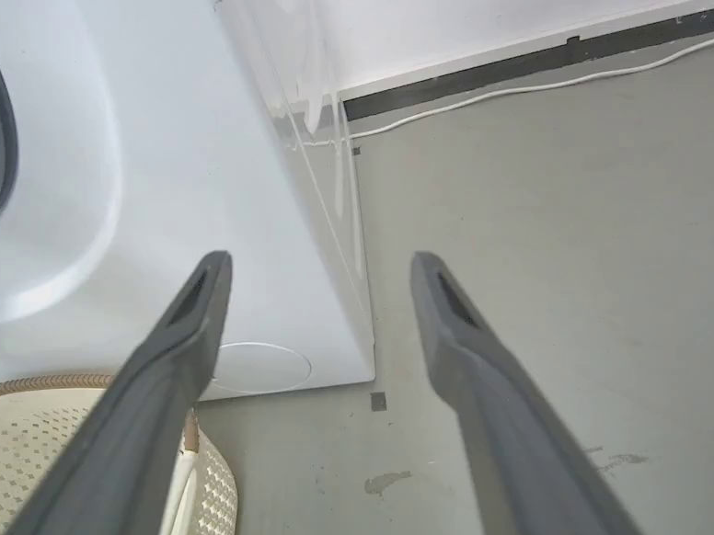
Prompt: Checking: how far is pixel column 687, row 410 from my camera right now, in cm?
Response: 44.4 cm

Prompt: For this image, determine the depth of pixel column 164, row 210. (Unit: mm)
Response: 278 mm

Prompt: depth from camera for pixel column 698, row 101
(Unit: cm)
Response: 67.4 cm

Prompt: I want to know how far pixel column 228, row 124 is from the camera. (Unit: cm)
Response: 23.4 cm

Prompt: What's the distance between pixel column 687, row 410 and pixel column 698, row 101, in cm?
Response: 47.6 cm

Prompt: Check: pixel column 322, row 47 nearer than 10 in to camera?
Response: No

